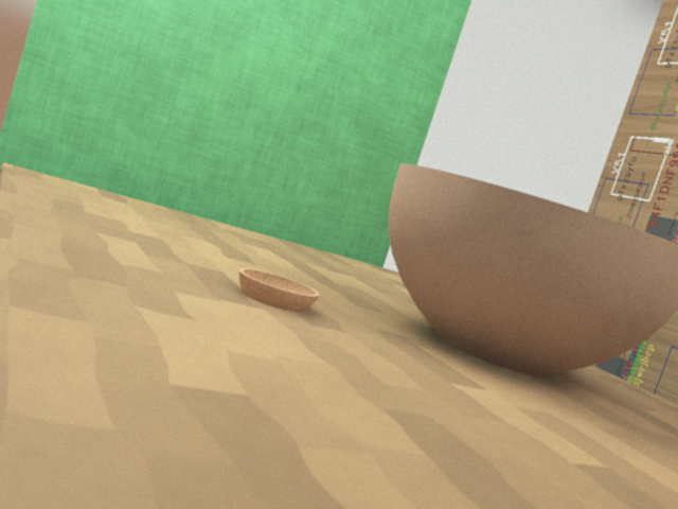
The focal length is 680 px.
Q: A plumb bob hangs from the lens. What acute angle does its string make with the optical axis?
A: 85 degrees
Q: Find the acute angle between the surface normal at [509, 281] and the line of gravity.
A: 63 degrees
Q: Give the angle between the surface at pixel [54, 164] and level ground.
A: 90 degrees
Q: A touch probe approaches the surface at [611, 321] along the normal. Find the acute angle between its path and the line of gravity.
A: 63 degrees
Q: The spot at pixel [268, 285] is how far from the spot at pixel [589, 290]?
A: 8.0 in
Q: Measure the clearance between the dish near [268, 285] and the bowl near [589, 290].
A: 2.8 in
